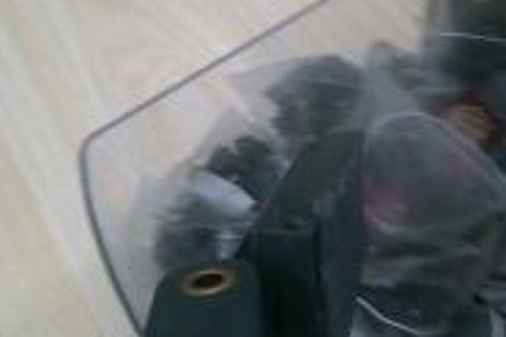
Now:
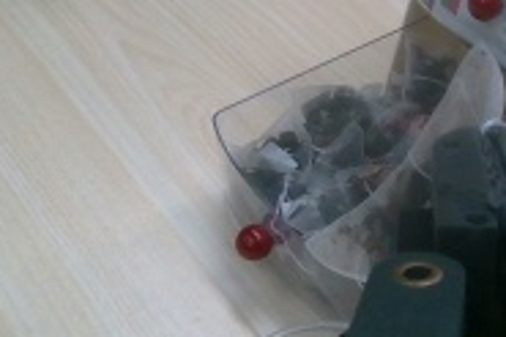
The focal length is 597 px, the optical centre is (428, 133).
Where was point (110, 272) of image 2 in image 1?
out of view
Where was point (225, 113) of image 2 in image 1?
[103, 138]
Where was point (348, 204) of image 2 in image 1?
hidden
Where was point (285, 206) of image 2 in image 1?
hidden
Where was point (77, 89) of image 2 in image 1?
out of view
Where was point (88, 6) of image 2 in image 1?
out of view
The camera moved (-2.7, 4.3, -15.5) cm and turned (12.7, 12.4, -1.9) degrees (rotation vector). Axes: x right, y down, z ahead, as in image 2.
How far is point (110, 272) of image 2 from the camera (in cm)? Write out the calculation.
Same point in image 1: out of view, so can't triangulate
Estimated depth ~ 28.5 cm
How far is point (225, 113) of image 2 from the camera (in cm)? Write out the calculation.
Same point in image 1: (103, 138)
Lens distortion: small
With the camera's turn undone = (103, 138) rotated by (-12.7, -12.4, 1.9) degrees = (-106, 270)
Shift in x = -106 - 225 = -331 px
Pixels from centre = -106 - 428 = -534 px
Depth = (focal length * move right - pixels from centre * move ahead) / shift = (597 * (-2.7) - (-534) * (-15.5)) / (-331) = (-1611.9 - 8277) / (-331) = -9888.9 / (-331) = 29.9 cm
